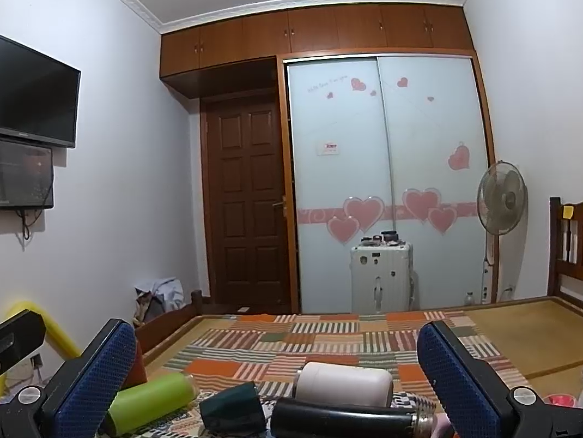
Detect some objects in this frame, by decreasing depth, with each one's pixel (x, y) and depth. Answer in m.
1. brown wooden door: [243, 179]; 3.018 m
2. brown wooden door: [179, 49]; 2.425 m
3. brown wooden door: [221, 42]; 2.355 m
4. brown wooden door: [265, 34]; 2.285 m
5. brown wooden door: [313, 28]; 2.216 m
6. brown wooden door: [361, 25]; 2.145 m
7. brown wooden door: [405, 25]; 2.077 m
8. brown wooden door: [448, 25]; 2.005 m
9. white suitcase: [382, 280]; 1.890 m
10. electric fan: [502, 200]; 1.577 m
11. white cylindrical bottle: [316, 382]; 0.438 m

